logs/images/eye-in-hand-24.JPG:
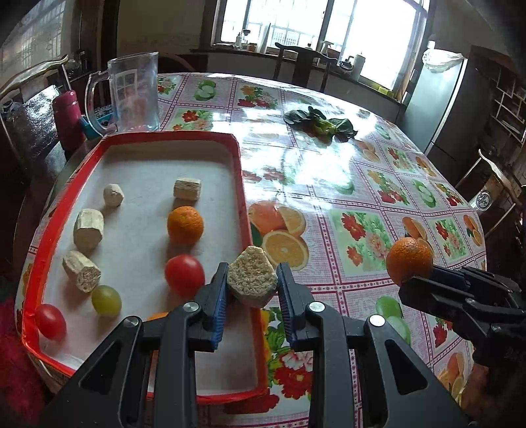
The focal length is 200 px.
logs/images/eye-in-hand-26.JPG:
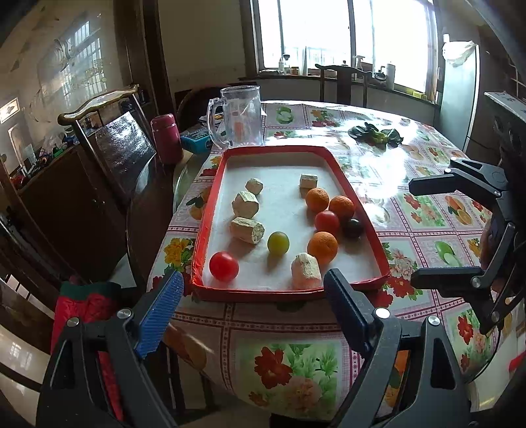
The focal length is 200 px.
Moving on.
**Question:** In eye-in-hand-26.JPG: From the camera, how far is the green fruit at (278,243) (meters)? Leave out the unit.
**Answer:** 0.219

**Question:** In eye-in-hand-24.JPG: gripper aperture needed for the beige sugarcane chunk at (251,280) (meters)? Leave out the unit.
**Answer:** 0.028

